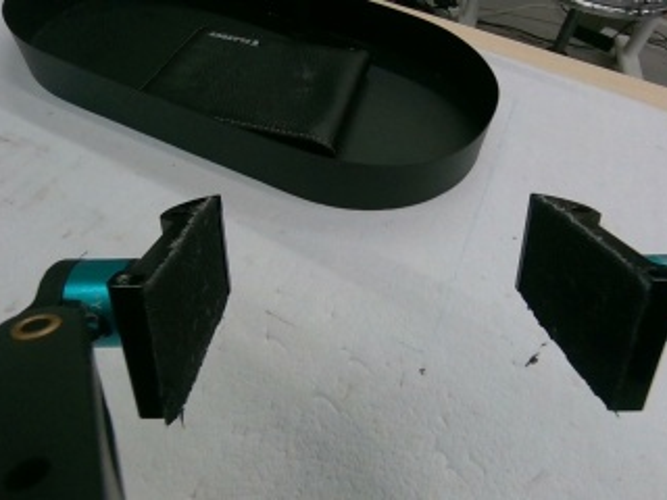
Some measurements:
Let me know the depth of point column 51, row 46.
28.6 cm
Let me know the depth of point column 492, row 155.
25.8 cm
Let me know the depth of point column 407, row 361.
17.5 cm
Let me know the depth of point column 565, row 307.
9.4 cm
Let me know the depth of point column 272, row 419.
15.8 cm
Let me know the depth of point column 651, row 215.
23.9 cm
